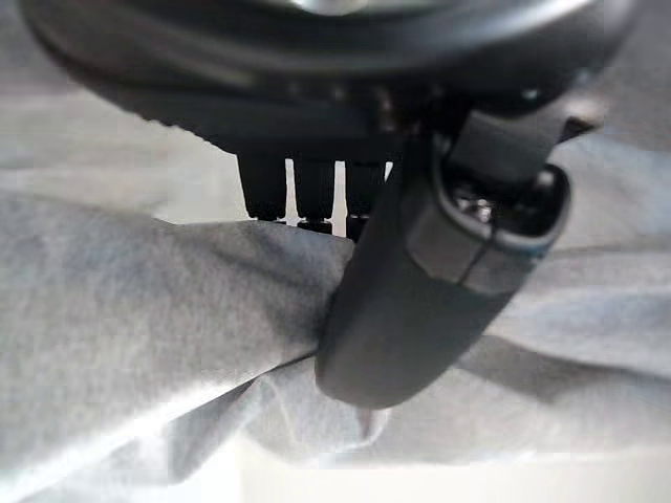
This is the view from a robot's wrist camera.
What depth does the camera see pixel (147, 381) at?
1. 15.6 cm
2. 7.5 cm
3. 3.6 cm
2. 7.5 cm
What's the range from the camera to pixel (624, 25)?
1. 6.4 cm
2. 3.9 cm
1. 6.4 cm
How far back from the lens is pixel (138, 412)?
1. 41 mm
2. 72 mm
2. 72 mm
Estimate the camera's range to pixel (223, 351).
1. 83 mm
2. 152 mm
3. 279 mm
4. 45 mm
1. 83 mm
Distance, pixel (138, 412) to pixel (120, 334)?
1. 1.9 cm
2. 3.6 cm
1. 1.9 cm
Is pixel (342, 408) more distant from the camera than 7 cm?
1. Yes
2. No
1. Yes
